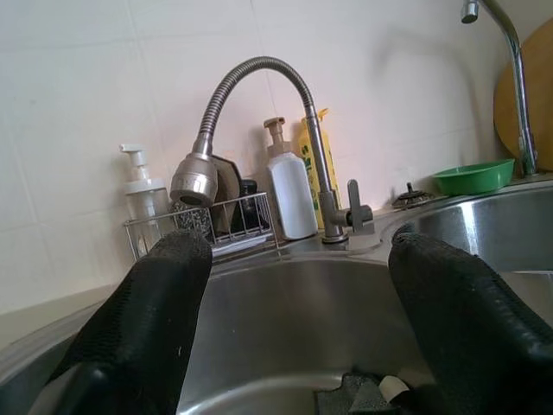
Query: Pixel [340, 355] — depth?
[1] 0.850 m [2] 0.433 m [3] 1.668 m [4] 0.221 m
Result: [2] 0.433 m
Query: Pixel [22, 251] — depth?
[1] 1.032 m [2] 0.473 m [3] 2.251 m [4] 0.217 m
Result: [2] 0.473 m
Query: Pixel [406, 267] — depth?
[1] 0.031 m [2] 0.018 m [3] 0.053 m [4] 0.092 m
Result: [4] 0.092 m
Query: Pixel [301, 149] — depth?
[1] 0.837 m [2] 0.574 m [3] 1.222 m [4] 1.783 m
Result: [2] 0.574 m
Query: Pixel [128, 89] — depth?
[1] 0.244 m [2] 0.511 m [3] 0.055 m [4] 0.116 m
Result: [2] 0.511 m
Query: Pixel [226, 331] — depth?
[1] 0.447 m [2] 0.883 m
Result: [1] 0.447 m
